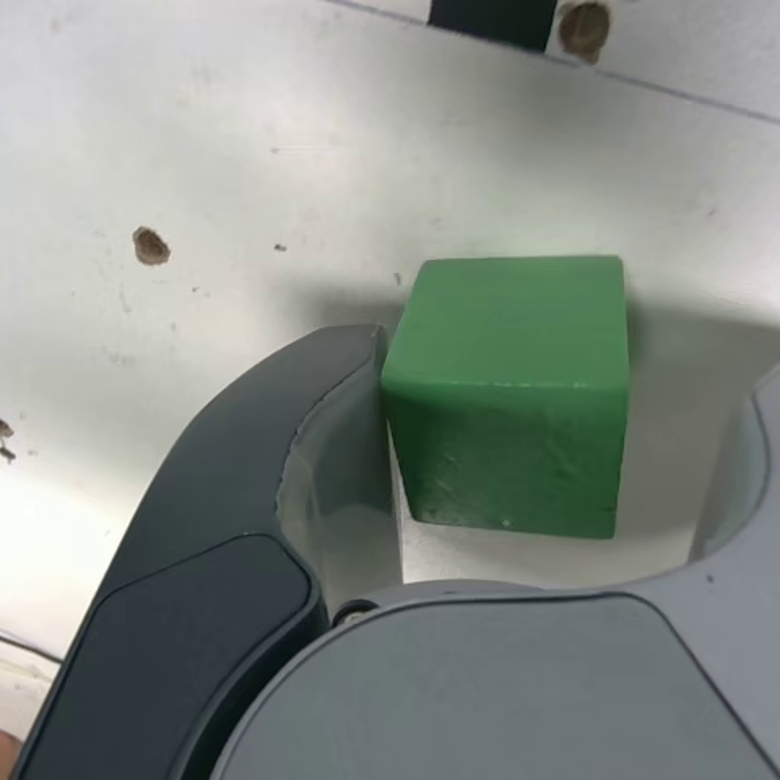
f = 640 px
Would the green cube at pixel x=504, y=381 make it through a 0.66 inches-wide passage? Reply YES or NO. Answer: NO
